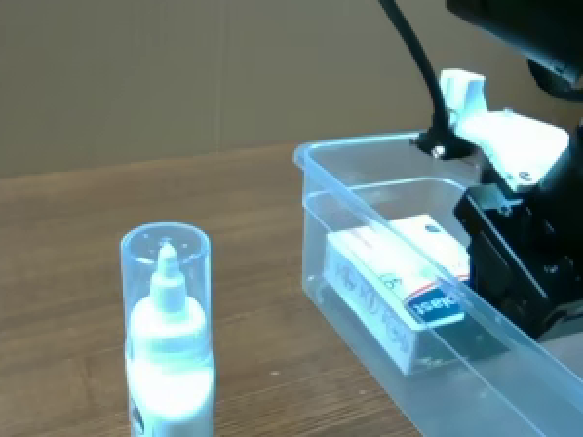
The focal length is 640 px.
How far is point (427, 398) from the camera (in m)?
0.312
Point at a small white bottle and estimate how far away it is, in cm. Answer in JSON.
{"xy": [166, 252], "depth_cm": 20.0}
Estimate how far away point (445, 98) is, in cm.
31.0
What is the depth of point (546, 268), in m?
0.255
